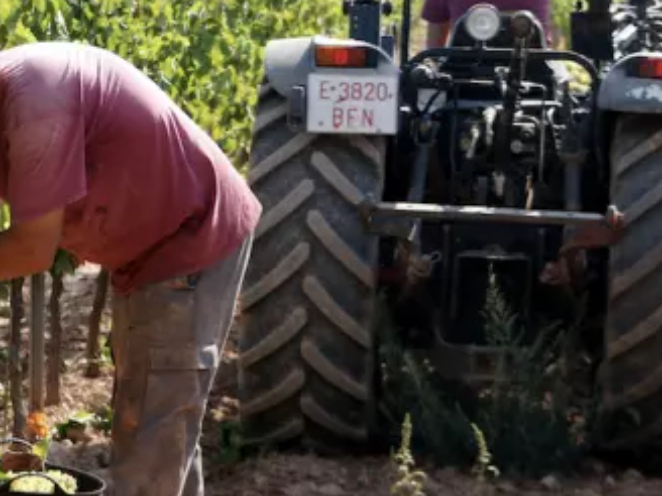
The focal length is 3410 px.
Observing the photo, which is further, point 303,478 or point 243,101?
point 243,101

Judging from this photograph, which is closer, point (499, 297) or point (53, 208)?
point (53, 208)

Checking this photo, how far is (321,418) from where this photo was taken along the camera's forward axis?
1064 cm

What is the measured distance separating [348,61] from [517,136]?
61cm

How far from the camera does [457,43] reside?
11.5 metres

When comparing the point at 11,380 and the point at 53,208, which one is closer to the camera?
the point at 53,208

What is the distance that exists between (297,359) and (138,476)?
10.9 ft

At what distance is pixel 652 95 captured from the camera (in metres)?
10.4

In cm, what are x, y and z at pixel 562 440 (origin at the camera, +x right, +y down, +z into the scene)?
(73, 60, 1070)

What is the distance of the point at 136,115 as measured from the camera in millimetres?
6994

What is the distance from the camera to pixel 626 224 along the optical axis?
10.3 m

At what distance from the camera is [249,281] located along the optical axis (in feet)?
35.1

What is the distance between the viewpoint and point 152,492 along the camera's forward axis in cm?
723

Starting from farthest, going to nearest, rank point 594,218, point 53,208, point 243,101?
point 243,101 → point 594,218 → point 53,208

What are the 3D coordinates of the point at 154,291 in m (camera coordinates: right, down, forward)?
(-0.38, 0.09, 7.25)

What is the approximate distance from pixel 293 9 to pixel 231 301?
1377 centimetres

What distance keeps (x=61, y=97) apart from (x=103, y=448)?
4.71m

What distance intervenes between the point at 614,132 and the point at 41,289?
74.0 inches

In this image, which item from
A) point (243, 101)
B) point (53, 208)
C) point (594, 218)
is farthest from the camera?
point (243, 101)

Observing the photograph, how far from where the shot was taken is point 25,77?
6.67 m

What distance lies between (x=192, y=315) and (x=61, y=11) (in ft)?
15.3

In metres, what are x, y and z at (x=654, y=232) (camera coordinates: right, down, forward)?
(0.98, -0.05, 10.32)

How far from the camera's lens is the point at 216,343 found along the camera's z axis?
24.6 ft
